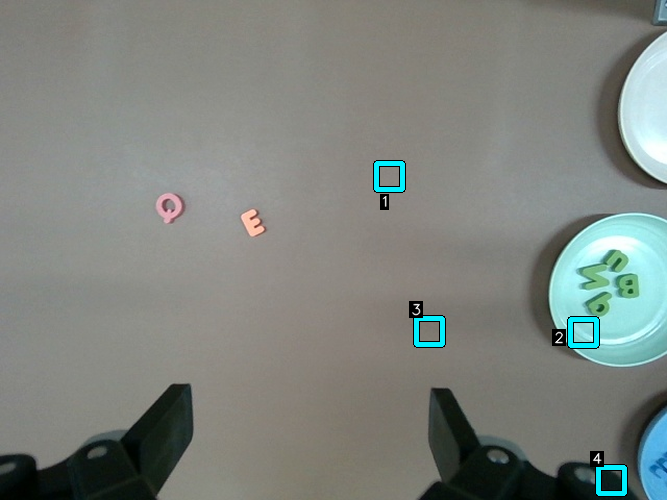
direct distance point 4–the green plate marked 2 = 511 millimeters
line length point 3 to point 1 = 211 millimeters
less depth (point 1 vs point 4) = point 4
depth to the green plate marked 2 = 530 millimeters
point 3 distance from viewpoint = 542 millimeters
